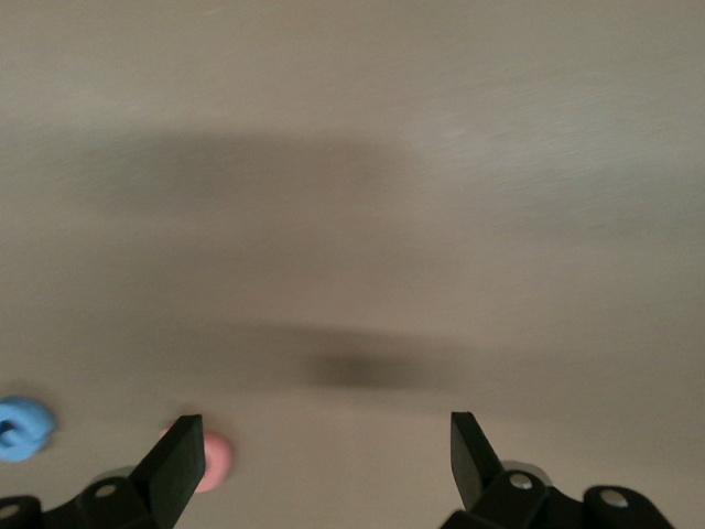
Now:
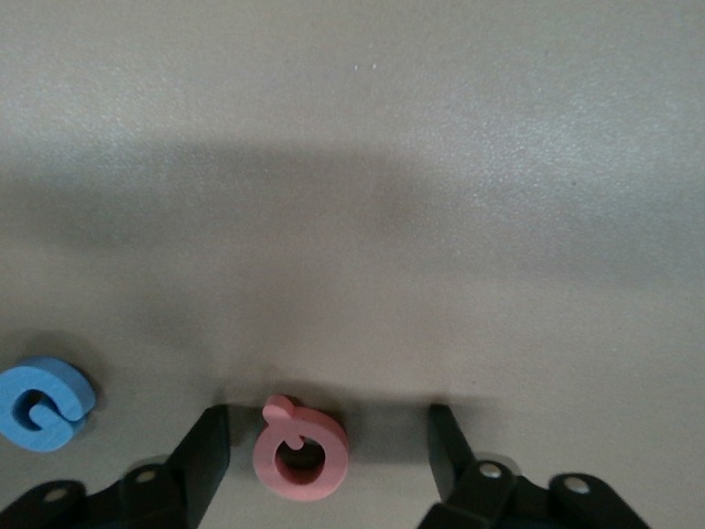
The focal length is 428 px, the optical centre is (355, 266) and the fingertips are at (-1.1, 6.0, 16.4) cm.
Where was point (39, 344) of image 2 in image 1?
[9, 386]
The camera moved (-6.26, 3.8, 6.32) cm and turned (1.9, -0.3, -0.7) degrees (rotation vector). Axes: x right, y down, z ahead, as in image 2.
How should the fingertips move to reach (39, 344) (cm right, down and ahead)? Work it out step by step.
Match in image 1: (9, 386)
Lens distortion: small
With the camera's turn undone = (9, 386) rotated by (-1.9, 0.3, 0.7) degrees = (8, 397)
Shift in y = 397 - 344 = 53 px
Pixels from centre = 397 - 266 = 131 px
Depth = (focal length * move down - pixels from centre * move ahead) / shift = (428 * 3.8 - 131 * 6.32) / 53 = (1626.4 - 827.92) / 53 = 798.48 / 53 = 15.1 cm
Right of the camera: about -11.3 cm
Down from the camera: about 2.8 cm
From the fingertips = (right, down, depth) - fingertips = (-11.3, 2.8, 15.1) - (-1.1, 6.0, 16.4) = (-10.2, -3.2, -1.3) cm
Between the fingers? no
